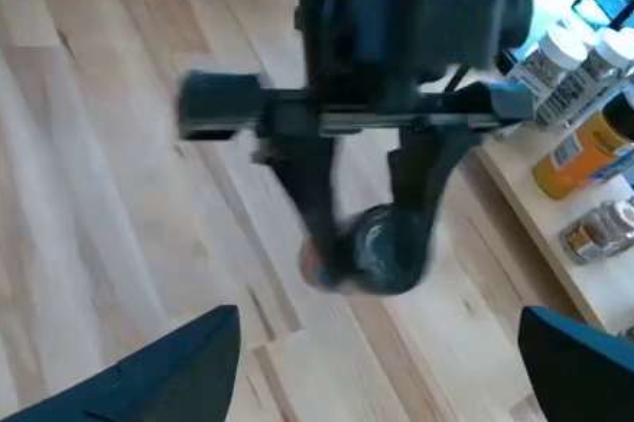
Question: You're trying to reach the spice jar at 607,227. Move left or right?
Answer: Right.

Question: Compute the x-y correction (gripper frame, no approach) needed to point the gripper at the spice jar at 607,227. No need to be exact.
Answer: Right: 22 cm; down: 7 cm.

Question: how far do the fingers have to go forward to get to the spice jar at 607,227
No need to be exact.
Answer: 29 cm.

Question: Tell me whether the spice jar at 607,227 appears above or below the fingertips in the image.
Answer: Above.

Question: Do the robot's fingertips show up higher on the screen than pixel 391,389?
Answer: Yes.

